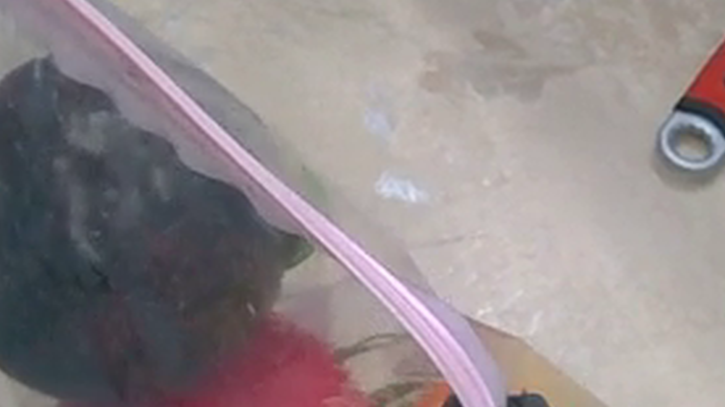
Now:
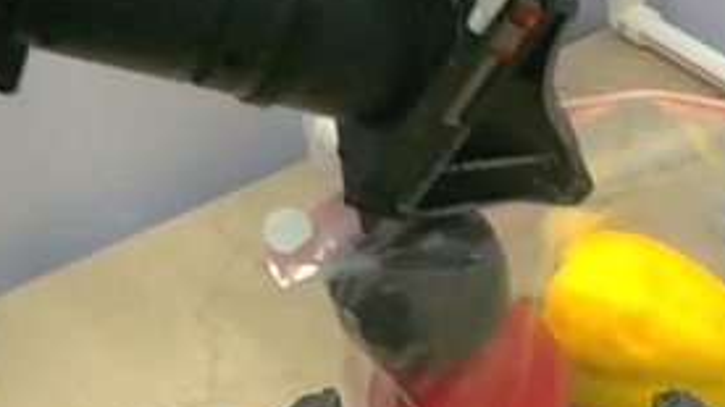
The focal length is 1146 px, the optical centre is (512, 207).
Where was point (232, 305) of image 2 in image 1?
out of view
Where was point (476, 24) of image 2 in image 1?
out of view
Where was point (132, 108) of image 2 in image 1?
out of view
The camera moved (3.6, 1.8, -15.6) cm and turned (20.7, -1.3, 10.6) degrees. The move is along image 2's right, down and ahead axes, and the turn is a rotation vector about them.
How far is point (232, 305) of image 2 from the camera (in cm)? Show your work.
Match in image 1: out of view, so can't triangulate
Depth by eye ≈ 76.4 cm
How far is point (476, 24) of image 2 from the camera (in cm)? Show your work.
Match in image 1: out of view, so can't triangulate
Depth by eye ≈ 30.7 cm
